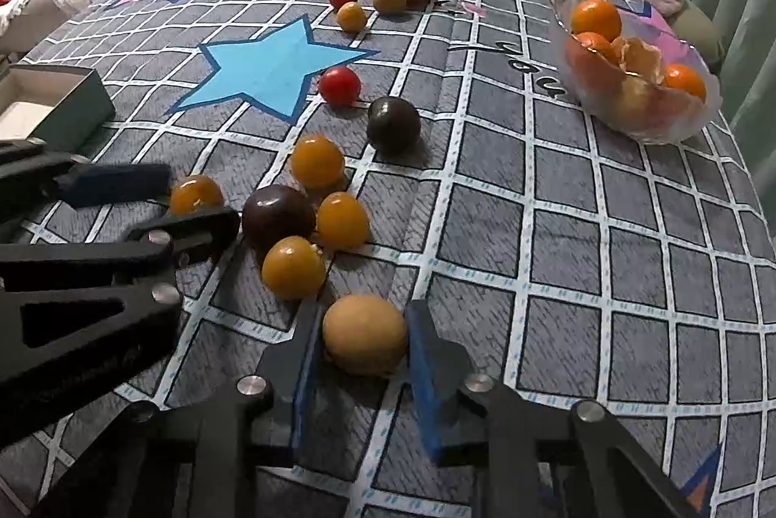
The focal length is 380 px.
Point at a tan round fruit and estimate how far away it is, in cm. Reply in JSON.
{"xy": [365, 333], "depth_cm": 10.5}
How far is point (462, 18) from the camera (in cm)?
25.9
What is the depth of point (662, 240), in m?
0.142
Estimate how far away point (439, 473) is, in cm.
9.7
